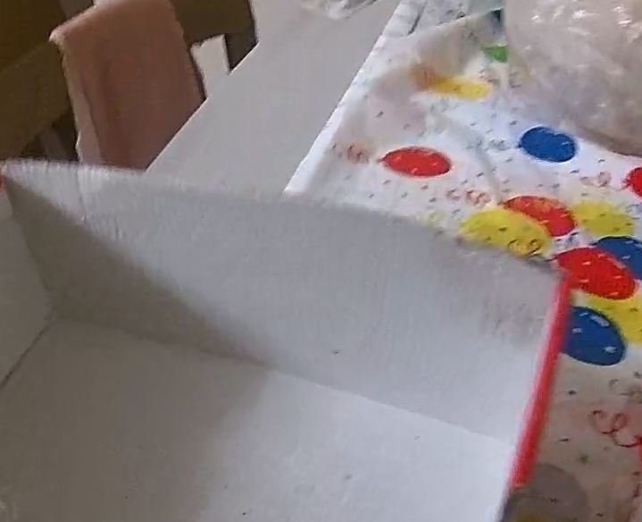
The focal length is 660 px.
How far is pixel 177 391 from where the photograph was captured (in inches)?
12.58

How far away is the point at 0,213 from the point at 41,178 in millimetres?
30

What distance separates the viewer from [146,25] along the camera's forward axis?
27.33 inches

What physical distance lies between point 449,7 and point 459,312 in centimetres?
51.6

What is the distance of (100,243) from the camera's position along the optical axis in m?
0.315

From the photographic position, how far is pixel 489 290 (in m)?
0.244

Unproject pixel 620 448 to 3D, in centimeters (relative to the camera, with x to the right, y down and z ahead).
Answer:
(14.7, 8.0, 28.9)

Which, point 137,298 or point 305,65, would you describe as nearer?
point 137,298

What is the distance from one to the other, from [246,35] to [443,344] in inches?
24.49

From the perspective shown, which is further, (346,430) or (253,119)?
(253,119)

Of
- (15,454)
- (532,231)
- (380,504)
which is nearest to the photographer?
(380,504)

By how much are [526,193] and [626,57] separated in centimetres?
13.5

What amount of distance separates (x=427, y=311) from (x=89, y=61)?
1.773 ft

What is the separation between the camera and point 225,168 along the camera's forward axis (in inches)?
18.75

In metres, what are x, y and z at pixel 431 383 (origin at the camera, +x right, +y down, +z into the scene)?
(0.049, 0.052, 0.288)

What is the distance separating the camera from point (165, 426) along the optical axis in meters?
0.305

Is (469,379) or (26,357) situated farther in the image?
(26,357)

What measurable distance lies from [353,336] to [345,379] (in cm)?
2.9

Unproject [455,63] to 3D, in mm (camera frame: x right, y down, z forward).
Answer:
(126, -181, 579)

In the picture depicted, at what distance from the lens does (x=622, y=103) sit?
45.6 centimetres

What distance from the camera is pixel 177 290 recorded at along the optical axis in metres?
0.317

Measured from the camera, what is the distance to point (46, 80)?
2.074ft

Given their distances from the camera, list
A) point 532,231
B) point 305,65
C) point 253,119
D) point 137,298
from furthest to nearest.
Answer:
point 305,65 > point 253,119 > point 532,231 > point 137,298
